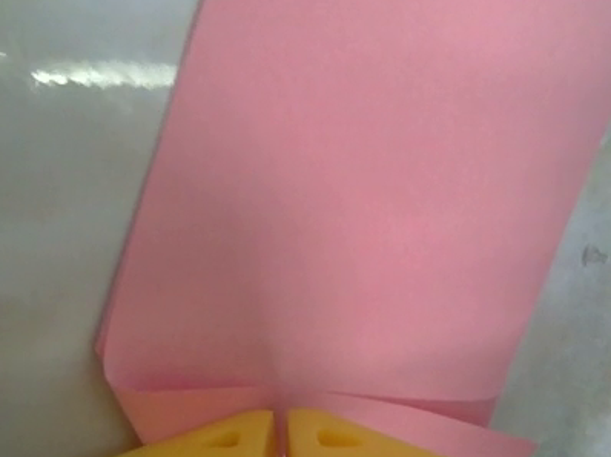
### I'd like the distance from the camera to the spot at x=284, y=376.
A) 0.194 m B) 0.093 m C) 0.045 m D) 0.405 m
B

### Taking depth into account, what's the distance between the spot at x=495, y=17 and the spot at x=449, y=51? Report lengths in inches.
0.5 in

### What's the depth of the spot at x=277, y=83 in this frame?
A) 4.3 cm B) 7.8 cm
B

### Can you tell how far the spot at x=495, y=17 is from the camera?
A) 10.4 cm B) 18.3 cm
A

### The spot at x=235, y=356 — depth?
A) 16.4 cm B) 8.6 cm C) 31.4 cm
B

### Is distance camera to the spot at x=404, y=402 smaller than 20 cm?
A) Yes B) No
A

